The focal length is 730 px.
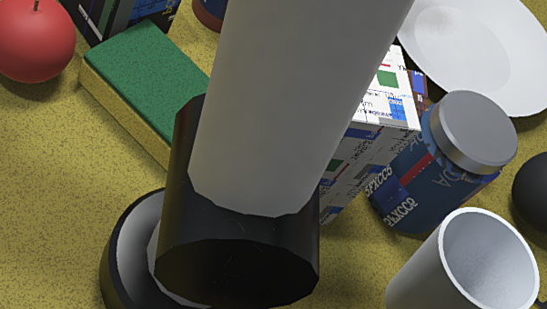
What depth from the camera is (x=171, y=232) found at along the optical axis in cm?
33.4

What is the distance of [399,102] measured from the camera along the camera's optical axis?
0.434 metres

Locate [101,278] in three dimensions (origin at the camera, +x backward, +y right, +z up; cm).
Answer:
(-42.9, -10.2, -7.4)

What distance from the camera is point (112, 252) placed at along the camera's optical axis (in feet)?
1.365

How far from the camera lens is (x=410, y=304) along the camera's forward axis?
480 millimetres

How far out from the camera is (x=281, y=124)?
270 mm

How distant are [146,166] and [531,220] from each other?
0.298m

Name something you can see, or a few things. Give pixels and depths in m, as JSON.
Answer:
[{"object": "plate", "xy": [481, 41], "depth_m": 0.706}, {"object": "cup", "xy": [475, 265], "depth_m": 0.503}, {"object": "sponge", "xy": [143, 84], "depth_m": 0.490}]

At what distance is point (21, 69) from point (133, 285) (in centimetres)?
16.0

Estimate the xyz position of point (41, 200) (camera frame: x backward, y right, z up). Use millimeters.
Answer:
(-451, -145, -29)

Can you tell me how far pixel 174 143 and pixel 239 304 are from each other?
8.9 cm

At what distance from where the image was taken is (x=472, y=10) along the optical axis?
28.47 inches

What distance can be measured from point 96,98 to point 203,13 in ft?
0.405

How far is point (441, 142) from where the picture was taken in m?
0.478

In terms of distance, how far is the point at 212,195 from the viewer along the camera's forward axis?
327 millimetres
